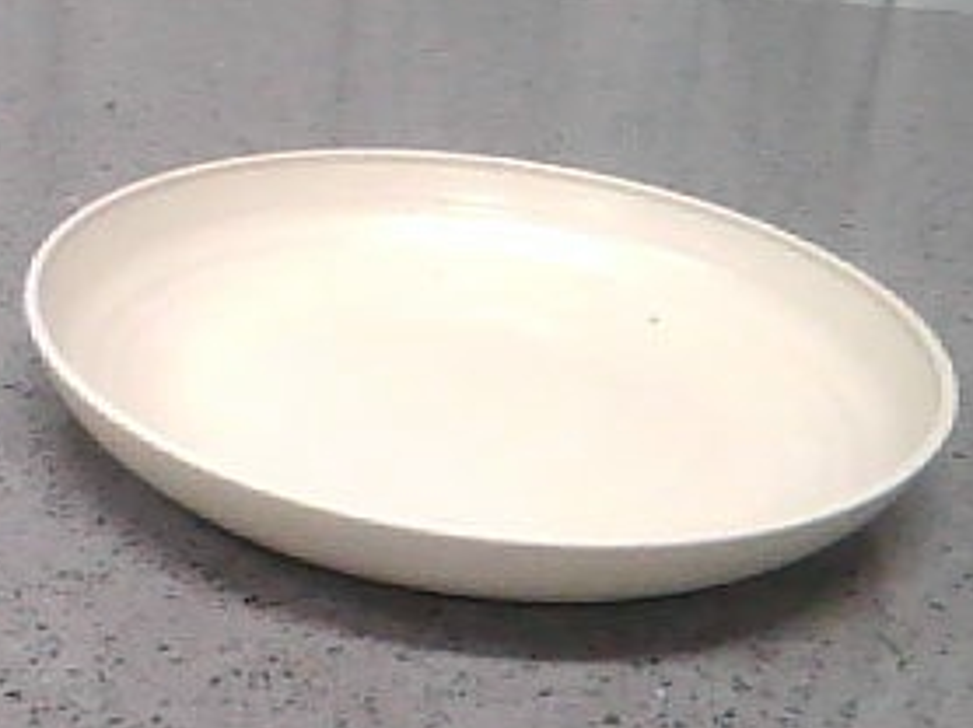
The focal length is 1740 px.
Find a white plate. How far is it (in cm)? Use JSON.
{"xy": [432, 369], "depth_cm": 39.7}
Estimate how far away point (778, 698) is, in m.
0.30
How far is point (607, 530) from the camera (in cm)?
34.0
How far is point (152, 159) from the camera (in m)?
0.53
